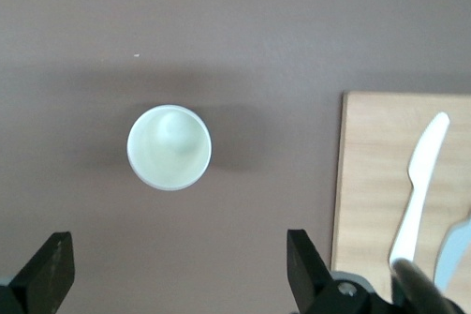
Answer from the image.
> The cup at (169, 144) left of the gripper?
Yes.
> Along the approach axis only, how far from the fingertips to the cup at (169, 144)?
About 23.7 centimetres.
